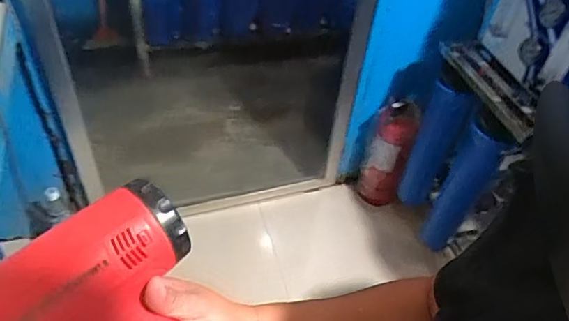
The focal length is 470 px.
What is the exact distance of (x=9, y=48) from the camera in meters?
1.109

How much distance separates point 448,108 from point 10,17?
46.57 inches

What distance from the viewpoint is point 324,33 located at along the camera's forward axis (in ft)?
8.458

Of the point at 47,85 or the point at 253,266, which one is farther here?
the point at 253,266

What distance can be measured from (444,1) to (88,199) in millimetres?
1296

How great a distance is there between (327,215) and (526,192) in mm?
1700

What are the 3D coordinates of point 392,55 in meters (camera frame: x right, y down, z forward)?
(0.342, -0.333, 1.499)

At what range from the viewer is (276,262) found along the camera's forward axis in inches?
77.65

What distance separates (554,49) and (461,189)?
494mm

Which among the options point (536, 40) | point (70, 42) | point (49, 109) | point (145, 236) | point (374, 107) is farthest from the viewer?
point (70, 42)

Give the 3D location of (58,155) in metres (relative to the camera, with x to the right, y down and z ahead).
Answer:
(-0.669, -0.015, 1.397)

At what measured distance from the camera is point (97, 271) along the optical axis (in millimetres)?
303

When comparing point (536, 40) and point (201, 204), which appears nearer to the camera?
point (536, 40)

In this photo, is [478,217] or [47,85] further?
[478,217]

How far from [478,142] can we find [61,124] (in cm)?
119.9

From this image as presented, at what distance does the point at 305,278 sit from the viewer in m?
2.062

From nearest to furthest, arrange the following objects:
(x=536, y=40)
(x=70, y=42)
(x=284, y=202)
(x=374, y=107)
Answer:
(x=536, y=40), (x=374, y=107), (x=284, y=202), (x=70, y=42)

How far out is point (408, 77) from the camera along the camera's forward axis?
1610mm

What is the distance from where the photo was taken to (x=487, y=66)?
1.384 metres

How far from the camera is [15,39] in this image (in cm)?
109.9

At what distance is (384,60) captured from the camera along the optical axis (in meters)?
1.508

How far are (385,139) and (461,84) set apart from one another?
0.329 m

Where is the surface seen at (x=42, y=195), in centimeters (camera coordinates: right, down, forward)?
(-70.0, 10.2, 136.8)
